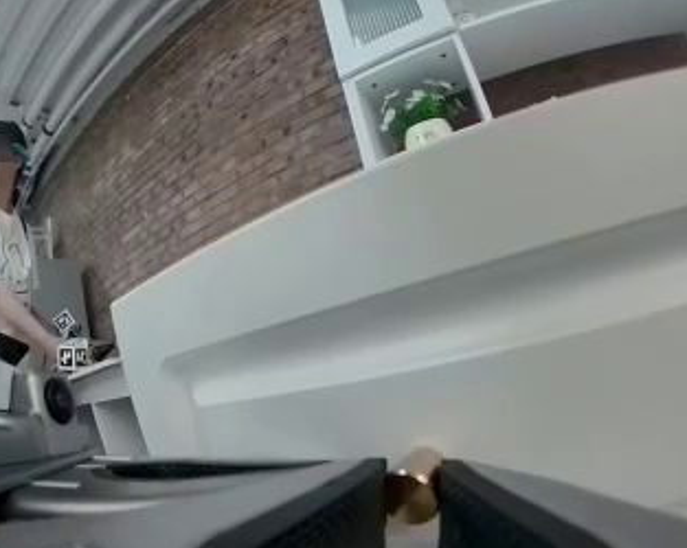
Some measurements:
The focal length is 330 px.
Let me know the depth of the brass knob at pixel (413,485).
9.1 cm

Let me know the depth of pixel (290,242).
13.4 cm

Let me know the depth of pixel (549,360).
9.4 cm

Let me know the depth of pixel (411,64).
72.6 cm

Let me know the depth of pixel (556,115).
9.3 cm

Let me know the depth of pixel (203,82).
151.8 cm

